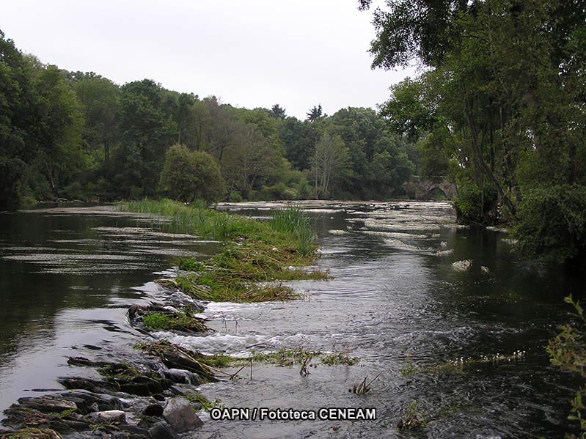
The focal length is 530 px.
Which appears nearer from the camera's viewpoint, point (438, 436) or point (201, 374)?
point (438, 436)

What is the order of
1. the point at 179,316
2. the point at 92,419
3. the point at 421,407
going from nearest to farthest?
1. the point at 92,419
2. the point at 421,407
3. the point at 179,316

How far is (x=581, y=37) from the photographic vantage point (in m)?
18.1

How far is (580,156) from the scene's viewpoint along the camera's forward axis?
1910cm

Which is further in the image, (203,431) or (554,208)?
(554,208)

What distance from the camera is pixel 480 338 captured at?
9.15m

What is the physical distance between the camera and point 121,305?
9510 millimetres

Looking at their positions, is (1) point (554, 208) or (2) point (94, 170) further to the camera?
(2) point (94, 170)

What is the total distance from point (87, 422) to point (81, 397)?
51 cm

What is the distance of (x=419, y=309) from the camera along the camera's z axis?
37.7ft

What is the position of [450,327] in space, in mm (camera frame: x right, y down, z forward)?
(2917, 2008, 9873)

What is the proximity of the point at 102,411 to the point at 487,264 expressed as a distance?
15723 mm

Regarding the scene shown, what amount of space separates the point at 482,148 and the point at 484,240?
1335 cm

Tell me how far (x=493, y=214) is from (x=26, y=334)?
3337cm

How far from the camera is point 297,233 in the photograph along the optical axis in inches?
827

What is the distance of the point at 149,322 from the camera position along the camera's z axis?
8.85 metres

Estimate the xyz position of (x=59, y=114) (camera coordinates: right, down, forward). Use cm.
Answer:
(-1845, -827, 4211)

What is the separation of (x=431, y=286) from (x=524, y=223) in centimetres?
467

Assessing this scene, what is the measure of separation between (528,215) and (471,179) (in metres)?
31.9

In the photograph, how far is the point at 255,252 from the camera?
17.1m

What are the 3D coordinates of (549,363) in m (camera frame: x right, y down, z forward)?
(3.78, 2.12, 7.86)

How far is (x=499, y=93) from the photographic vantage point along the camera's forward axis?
23.7 meters

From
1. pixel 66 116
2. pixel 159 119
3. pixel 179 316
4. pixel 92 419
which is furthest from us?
pixel 159 119
